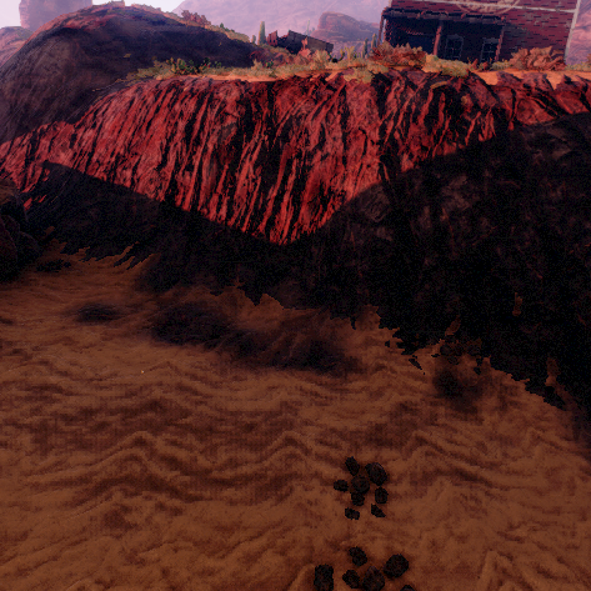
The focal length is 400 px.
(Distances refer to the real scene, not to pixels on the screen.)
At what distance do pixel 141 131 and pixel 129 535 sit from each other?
30.8 feet

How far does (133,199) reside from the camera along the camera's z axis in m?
9.29

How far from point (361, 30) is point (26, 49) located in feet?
195

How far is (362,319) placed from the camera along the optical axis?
21.3 feet

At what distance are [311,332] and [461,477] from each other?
3.00m

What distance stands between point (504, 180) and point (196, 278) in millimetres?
5941

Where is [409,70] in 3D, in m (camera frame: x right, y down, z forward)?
(2.78, -5.50, 9.09)

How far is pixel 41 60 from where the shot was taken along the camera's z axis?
1344 centimetres

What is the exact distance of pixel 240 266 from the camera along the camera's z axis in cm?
787

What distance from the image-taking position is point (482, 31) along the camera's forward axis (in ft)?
66.5

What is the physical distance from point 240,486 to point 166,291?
4529 mm

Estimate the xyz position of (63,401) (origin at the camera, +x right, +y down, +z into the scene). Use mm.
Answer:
(-2350, 1053, 4387)

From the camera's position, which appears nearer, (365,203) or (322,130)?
(365,203)

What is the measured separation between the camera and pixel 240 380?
5106mm

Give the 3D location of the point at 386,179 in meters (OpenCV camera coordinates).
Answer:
(1.78, -2.27, 7.46)

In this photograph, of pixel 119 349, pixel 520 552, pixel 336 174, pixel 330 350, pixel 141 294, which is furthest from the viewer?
pixel 336 174

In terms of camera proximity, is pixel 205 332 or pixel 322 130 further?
pixel 322 130

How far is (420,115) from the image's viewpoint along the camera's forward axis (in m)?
7.76

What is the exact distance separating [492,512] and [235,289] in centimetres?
520

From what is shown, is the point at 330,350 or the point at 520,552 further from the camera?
the point at 330,350

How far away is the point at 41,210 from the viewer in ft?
33.6

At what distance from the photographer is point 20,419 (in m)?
4.10

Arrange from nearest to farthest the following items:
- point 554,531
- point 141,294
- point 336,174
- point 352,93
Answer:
1. point 554,531
2. point 141,294
3. point 336,174
4. point 352,93
